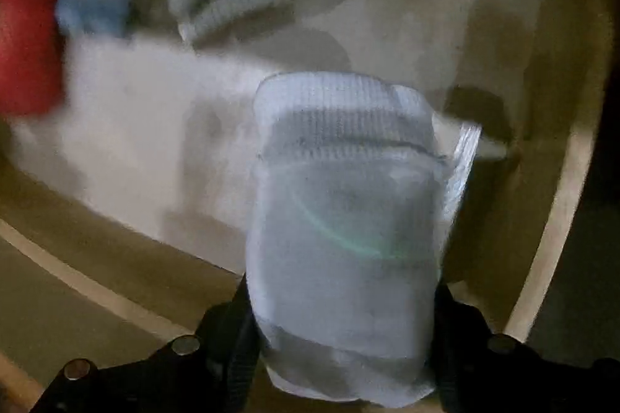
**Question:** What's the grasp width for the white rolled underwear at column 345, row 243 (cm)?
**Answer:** 4.9 centimeters.

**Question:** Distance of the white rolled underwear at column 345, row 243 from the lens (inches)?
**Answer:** 3.6 inches.

